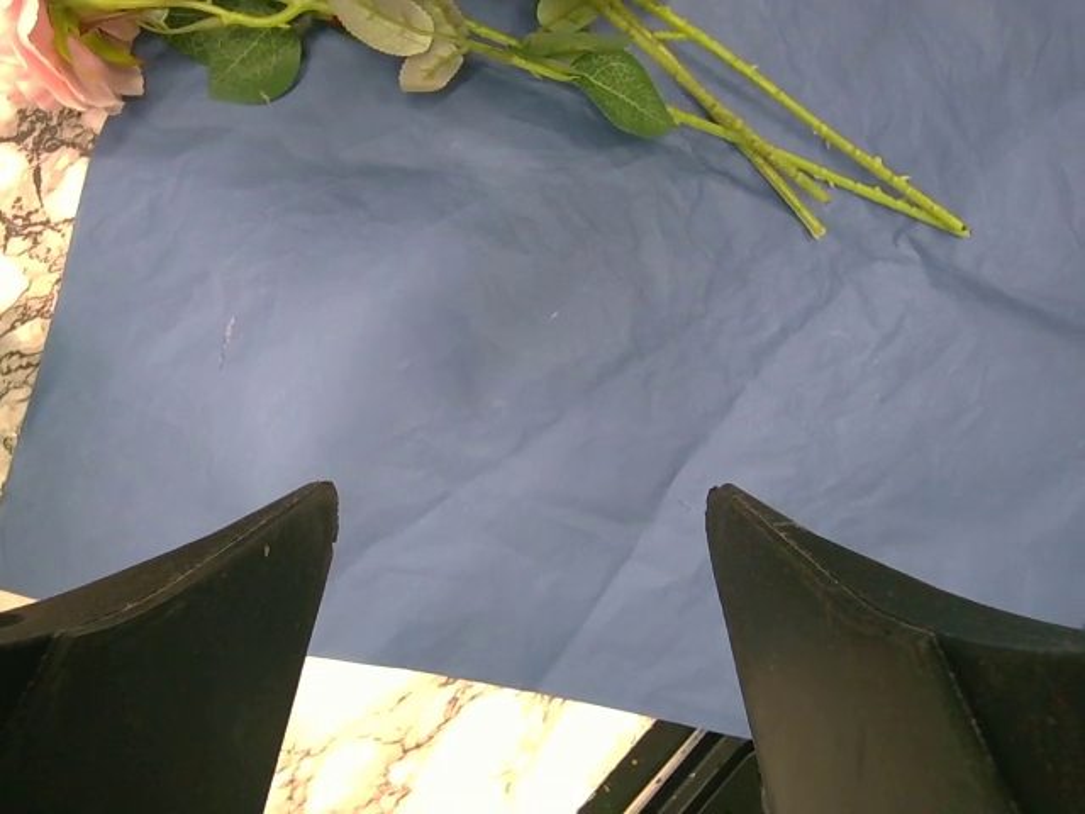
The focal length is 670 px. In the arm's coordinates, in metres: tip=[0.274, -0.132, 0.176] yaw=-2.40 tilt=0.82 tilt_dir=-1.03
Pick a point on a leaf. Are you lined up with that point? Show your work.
Leaf: pixel (612, 77)
Spot straight below the gripper: (463, 430)
Error right in the image ≈ 0.062 m
Error up in the image ≈ 0.149 m
Image right, in the arm's axes = (cos(yaw), sin(yaw)) = (cos(-2.40), sin(-2.40)) = (-0.737, -0.675)
Image up, in the arm's axes = (-sin(yaw), cos(yaw)) = (0.675, -0.737)
Move = error right * image right + error up * image up = 0.062 * (-0.737, -0.675) + 0.149 * (0.675, -0.737) = (0.055, -0.152) m
New position = tip + move = (0.274, -0.132) + (0.055, -0.152) = (0.329, -0.284) m
Length of the move = sqrt(0.055^2 + (-0.152)^2) = 0.162 m
Lined up (within 0.02 m)? 0.162 >= 0.02, so no
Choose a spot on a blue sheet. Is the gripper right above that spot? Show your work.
Blue sheet: pixel (472, 306)
Spot straight below the gripper: (463, 430)
Error right in the image ≈ 0.005 m
Error up in the image ≈ 0.057 m
Image right, in the arm's axes = (cos(yaw), sin(yaw)) = (cos(-2.40), sin(-2.40)) = (-0.737, -0.675)
Image up, in the arm's axes = (-sin(yaw), cos(yaw)) = (0.675, -0.737)
Move = error right * image right + error up * image up = 0.005 * (-0.737, -0.675) + 0.057 * (0.675, -0.737) = (0.035, -0.045) m
New position = tip + move = (0.274, -0.132) + (0.035, -0.045) = (0.309, -0.177) m
Length of the move = sqrt(0.035^2 + (-0.045)^2) = 0.057 m
Lined up (within 0.02 m)? 0.057 >= 0.02, so no
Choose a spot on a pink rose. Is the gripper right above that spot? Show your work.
Pink rose: pixel (43, 80)
Spot straight below the gripper: (463, 430)
Error right in the image ≈ -0.139 m
Error up in the image ≈ 0.123 m
Image right, in the arm's axes = (cos(yaw), sin(yaw)) = (cos(-2.40), sin(-2.40)) = (-0.737, -0.675)
Image up, in the arm's axes = (-sin(yaw), cos(yaw)) = (0.675, -0.737)
Move = error right * image right + error up * image up = -0.139 * (-0.737, -0.675) + 0.123 * (0.675, -0.737) = (0.185, 0.003) m
New position = tip + move = (0.274, -0.132) + (0.185, 0.003) = (0.459, -0.129) m
Length of the move = sqrt(0.185^2 + 0.003^2) = 0.185 m
Lined up (within 0.02 m)? 0.185 >= 0.02, so no
